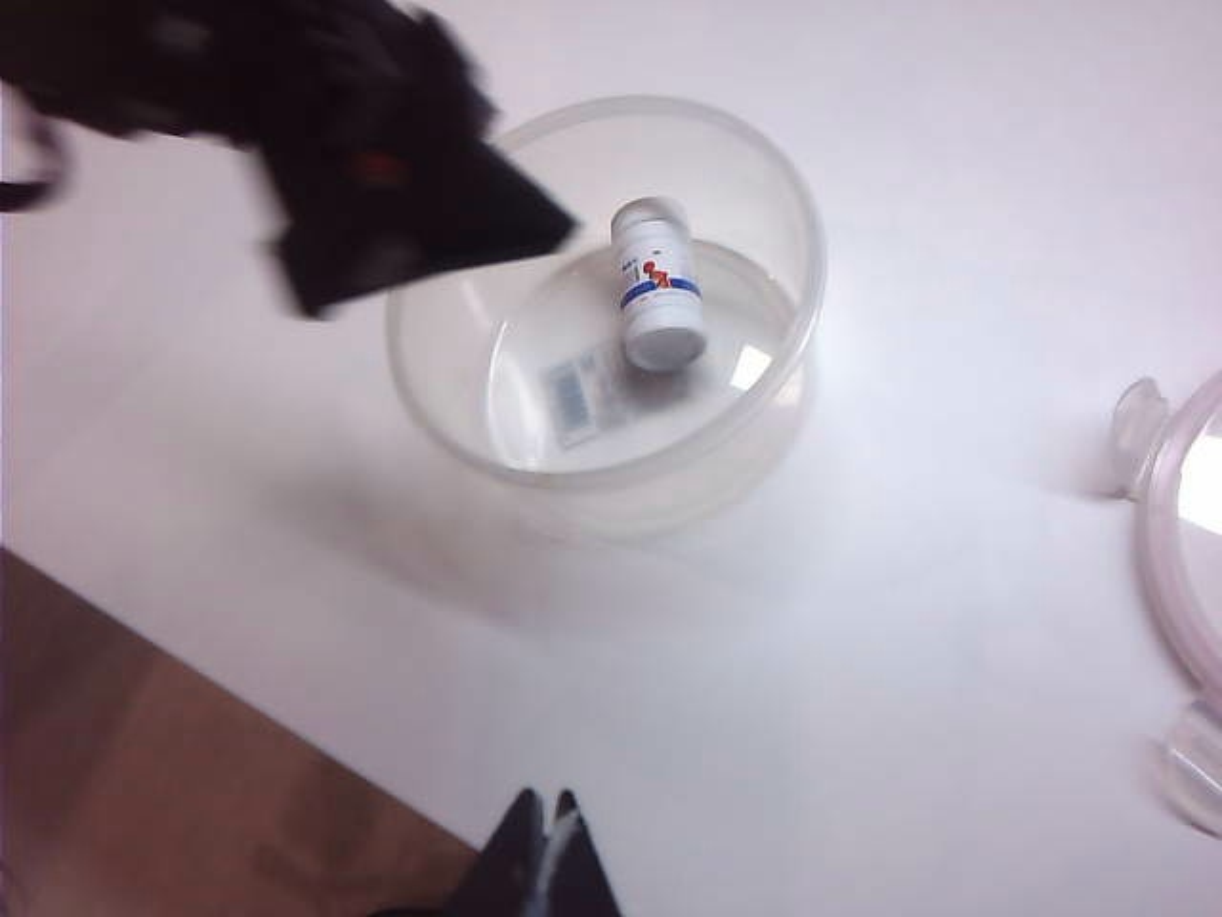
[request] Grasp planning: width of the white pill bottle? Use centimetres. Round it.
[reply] 3 centimeters
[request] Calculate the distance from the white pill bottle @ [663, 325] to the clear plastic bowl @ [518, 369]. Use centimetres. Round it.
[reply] 8 centimeters
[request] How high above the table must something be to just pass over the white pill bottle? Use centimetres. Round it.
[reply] 4 centimeters
